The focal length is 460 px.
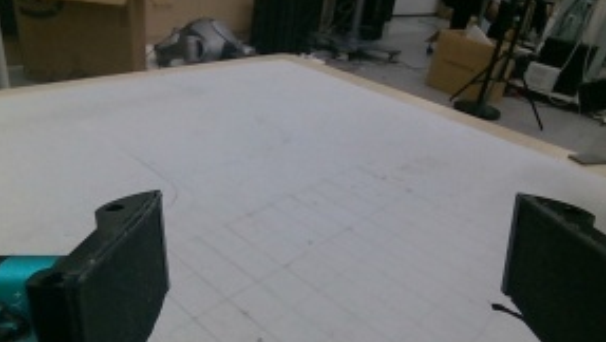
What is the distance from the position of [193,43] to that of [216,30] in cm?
14.9

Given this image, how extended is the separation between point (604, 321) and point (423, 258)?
0.670ft

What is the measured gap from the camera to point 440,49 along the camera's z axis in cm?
297.5

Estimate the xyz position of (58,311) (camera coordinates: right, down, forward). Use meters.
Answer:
(-0.034, 0.020, 0.062)

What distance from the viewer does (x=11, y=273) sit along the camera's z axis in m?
0.07

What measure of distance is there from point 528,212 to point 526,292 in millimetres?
16

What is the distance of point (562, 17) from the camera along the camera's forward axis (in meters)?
3.11

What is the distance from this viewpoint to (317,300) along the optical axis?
0.22 metres

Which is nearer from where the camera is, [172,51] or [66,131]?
[66,131]

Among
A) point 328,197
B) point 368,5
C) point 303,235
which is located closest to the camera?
point 303,235

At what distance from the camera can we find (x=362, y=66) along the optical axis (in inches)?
128.61

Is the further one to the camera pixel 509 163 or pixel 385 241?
pixel 509 163

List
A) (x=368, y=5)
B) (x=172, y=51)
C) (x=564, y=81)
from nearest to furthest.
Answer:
(x=172, y=51) → (x=564, y=81) → (x=368, y=5)

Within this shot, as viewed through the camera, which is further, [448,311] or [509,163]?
[509,163]

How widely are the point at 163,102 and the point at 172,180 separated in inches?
5.97

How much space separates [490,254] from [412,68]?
333.9cm

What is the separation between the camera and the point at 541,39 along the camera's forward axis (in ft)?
10.30

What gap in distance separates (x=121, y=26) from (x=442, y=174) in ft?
6.88

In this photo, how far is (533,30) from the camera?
3486 millimetres

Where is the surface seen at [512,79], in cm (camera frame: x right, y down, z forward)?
(138.5, -60.6, 310.3)

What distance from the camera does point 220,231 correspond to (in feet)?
0.87

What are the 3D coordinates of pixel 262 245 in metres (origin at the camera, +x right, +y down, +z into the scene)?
(-0.023, 0.043, 0.258)

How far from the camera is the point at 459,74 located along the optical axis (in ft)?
9.52
